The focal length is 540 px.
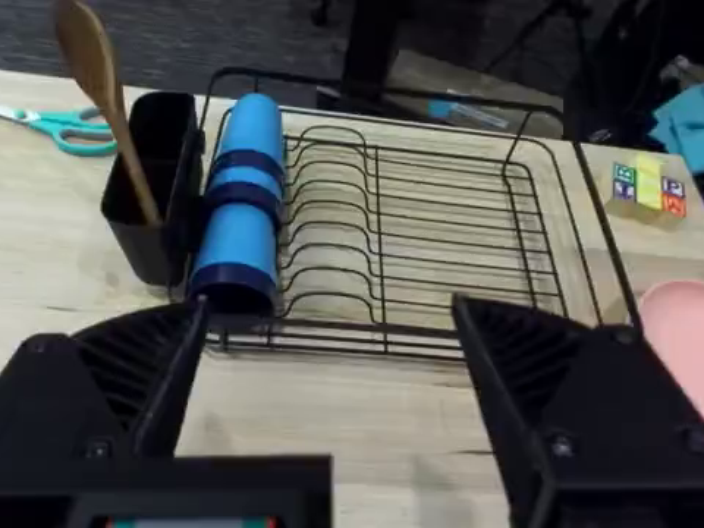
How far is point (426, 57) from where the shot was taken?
2129 millimetres

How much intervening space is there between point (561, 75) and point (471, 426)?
93.08 inches

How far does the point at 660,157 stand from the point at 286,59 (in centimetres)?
176.1

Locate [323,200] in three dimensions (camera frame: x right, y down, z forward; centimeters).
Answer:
(-3.3, -7.3, 61.4)

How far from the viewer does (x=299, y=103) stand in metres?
2.061

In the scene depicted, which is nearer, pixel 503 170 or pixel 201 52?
pixel 503 170

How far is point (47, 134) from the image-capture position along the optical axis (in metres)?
0.591

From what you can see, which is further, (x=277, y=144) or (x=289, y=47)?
(x=289, y=47)

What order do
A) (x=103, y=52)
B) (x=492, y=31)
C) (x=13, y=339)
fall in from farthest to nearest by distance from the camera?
(x=492, y=31)
(x=13, y=339)
(x=103, y=52)

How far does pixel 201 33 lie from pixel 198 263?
6.799ft

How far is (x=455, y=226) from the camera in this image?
2.053ft

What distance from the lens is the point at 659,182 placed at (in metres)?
0.688

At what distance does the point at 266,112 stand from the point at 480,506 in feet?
1.404

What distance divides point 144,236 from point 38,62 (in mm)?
1907

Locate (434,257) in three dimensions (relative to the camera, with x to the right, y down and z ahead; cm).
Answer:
(9.0, -0.7, 59.7)

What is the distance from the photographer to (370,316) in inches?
21.43

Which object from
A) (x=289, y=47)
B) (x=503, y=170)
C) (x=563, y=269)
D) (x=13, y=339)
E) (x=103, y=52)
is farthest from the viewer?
(x=289, y=47)

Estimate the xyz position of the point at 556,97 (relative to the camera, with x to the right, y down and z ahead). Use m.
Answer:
(0.817, -0.669, 2.188)

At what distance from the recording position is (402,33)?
2446 mm

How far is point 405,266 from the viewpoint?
0.584 metres

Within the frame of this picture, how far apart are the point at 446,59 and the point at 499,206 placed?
6.385 ft

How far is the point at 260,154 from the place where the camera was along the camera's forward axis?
20.06 inches

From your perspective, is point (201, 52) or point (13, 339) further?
point (201, 52)
